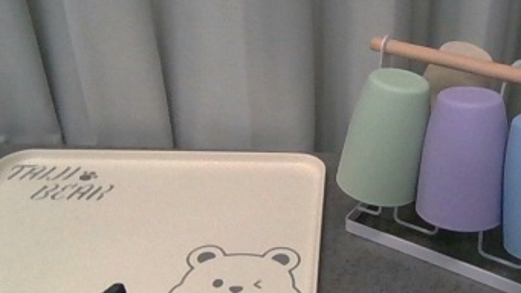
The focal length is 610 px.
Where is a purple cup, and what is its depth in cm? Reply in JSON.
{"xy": [462, 164], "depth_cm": 48.6}
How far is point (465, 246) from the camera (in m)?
0.567
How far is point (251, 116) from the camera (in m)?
0.728
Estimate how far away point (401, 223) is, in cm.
59.8
